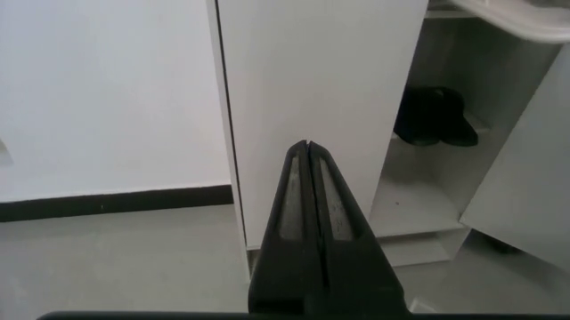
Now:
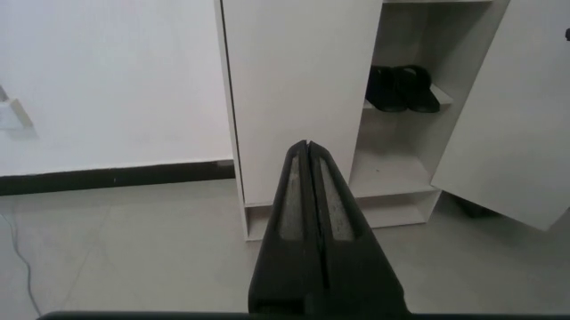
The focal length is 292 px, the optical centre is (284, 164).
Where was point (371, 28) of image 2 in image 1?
[406, 51]
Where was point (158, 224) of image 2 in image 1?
[149, 259]
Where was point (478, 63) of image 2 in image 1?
[529, 90]
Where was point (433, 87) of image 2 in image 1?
[466, 114]
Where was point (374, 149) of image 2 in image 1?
[394, 180]
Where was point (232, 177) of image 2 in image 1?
[230, 201]
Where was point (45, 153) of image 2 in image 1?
[22, 178]
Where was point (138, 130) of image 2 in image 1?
[126, 153]
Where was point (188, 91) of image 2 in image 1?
[182, 111]
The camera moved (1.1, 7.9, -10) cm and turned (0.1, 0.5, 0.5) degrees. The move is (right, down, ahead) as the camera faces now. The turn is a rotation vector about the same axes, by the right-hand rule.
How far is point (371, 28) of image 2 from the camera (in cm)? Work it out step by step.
In image 1: (406, 51)
Lens distortion: small
With the camera's turn undone = (406, 51) rotated by (-0.1, -0.5, -0.5) degrees = (402, 51)
Shift in x = 402 - 371 = 31 px
Pixels from centre = 402 - 284 = 118 px
Depth = (focal length · move right - pixels from centre · move ahead) / shift = (292 · 1.1 - 118 · (-10)) / 31 = (321.2 - (-1180)) / 31 = 1501.2 / 31 = 48.4 cm
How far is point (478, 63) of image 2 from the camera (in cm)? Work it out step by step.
In image 1: (529, 90)
Lens distortion: small
With the camera's turn undone = (529, 90) rotated by (-0.1, -0.5, -0.5) degrees = (524, 89)
Shift in x = 524 - 478 = 46 px
Pixels from centre = 524 - 284 = 240 px
Depth = (focal length · move right - pixels from centre · move ahead) / shift = (292 · 1.1 - 240 · (-10)) / 46 = (321.2 - (-2400)) / 46 = 2721.2 / 46 = 59.2 cm
